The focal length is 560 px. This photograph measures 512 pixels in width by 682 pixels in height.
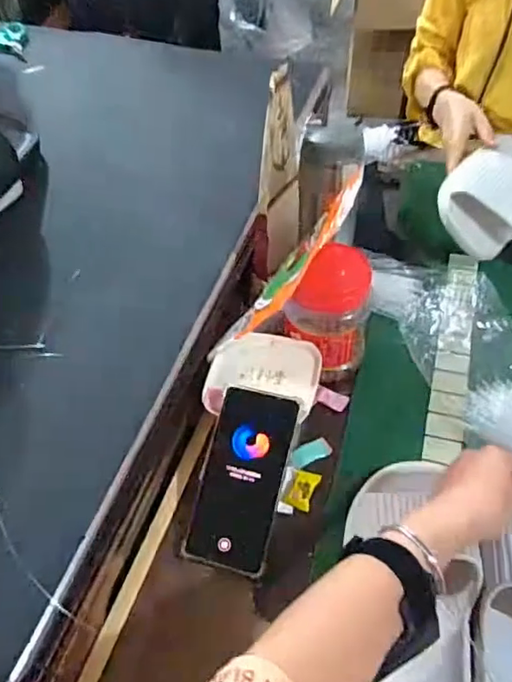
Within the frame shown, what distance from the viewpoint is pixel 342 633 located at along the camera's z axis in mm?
331

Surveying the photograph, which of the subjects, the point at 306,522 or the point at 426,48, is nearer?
the point at 306,522

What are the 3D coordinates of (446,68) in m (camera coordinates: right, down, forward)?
(0.334, -0.471, 1.012)

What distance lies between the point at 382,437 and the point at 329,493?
8.3 cm

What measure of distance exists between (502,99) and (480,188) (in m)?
0.29

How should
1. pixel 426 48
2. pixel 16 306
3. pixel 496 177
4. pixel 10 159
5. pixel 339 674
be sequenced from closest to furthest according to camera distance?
pixel 339 674 → pixel 16 306 → pixel 10 159 → pixel 496 177 → pixel 426 48

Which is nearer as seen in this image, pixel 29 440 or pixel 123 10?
pixel 29 440

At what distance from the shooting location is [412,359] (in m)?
0.63

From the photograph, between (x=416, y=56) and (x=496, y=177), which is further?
(x=416, y=56)

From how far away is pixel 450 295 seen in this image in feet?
2.27

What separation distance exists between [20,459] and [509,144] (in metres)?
0.77

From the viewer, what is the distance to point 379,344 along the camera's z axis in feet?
2.14

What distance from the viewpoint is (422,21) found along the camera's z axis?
1.02m

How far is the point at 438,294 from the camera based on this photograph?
69.5cm

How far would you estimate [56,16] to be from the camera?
1533mm

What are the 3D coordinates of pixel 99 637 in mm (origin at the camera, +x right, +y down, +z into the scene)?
(-133, 253, 463)

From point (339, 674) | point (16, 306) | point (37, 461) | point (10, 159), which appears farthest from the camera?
point (10, 159)

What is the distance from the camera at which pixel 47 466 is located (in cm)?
51.3

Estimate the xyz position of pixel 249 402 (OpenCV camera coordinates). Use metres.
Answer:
(-0.005, 0.059, 0.526)

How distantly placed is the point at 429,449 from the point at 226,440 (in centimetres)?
22.5

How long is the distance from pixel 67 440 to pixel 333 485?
0.860ft

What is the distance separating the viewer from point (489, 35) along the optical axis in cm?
93.3

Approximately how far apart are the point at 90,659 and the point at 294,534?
20.7cm
